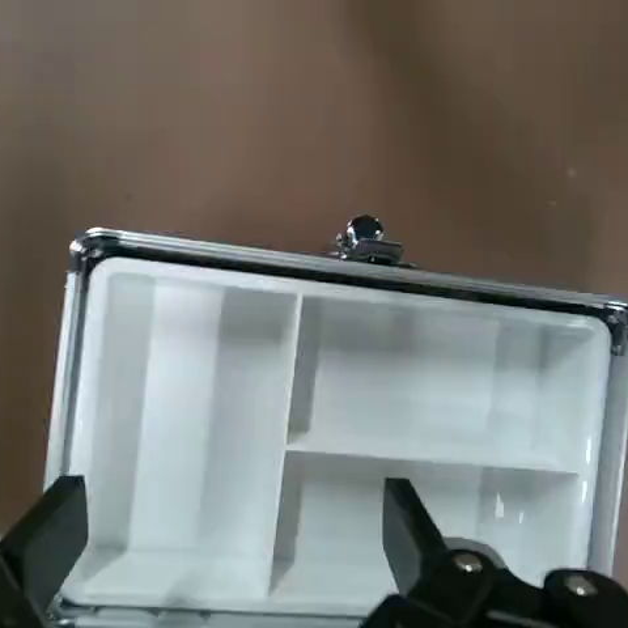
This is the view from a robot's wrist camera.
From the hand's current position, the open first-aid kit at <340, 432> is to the right.
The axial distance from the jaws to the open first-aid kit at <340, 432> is 9 cm.
